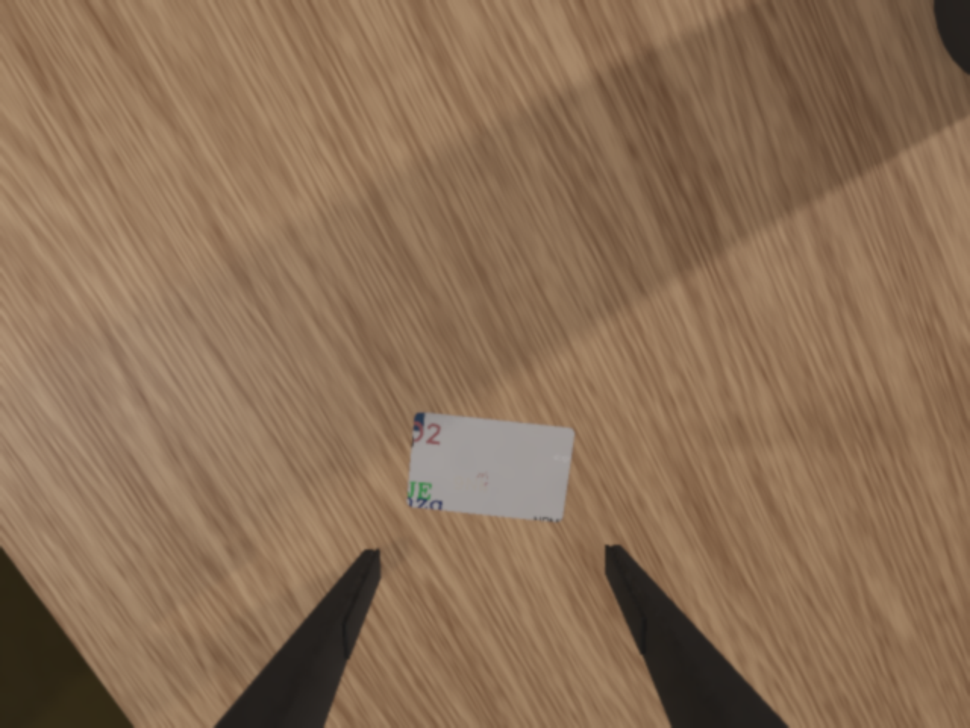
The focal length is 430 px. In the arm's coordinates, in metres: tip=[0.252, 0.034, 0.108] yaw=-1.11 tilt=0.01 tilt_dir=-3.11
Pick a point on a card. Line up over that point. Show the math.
Card: at (490, 466)
Where the gripper would land: (491, 454)
Gap right in the image: about -0.001 m
Gap up in the image: about -0.006 m
Image right, in the arm's axes = (cos(yaw), sin(yaw)) = (cos(-1.11), sin(-1.11)) = (0.445, -0.896)
Image up, in the arm's axes = (-sin(yaw), cos(yaw)) = (0.896, 0.445)
Move = gap right * image right + gap up * image up = -0.001 * (0.445, -0.896) + (-0.006) * (0.896, 0.445) = (-0.006, -0.002) m
New position = tip + move = (0.252, 0.034) + (-0.006, -0.002) = (0.246, 0.032) m
Distance to move = sqrt((-0.006)^2 + (-0.002)^2) = 0.006 m
Already lined up (within 0.02 m)? 0.006 < 0.02, so yes
